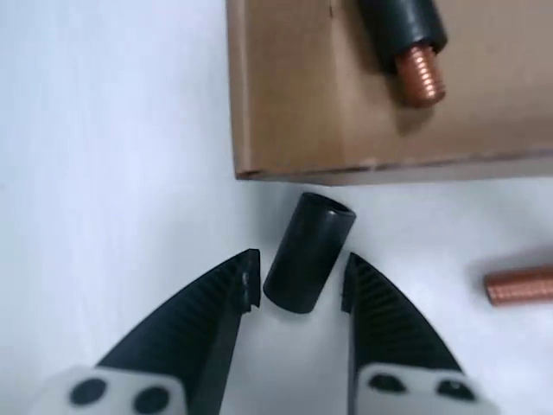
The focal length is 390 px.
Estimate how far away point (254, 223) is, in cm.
14.5
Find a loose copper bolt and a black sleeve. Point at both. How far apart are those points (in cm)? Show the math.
Loose copper bolt: at (518, 285), depth ≈ 9.5 cm
Black sleeve: at (308, 251), depth ≈ 11.5 cm
Difference in the image plane ≈ 5.0 cm
Depth difference = 11.5 − 9.5 = 2.0 cm
Total distance = √(difference in the image plane² + depth difference²) = √(5.0² + 2.0²) = 5.4 cm
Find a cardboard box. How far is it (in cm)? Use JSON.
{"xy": [285, 95], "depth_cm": 9.0}
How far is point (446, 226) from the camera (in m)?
0.111
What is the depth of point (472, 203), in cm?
10.8
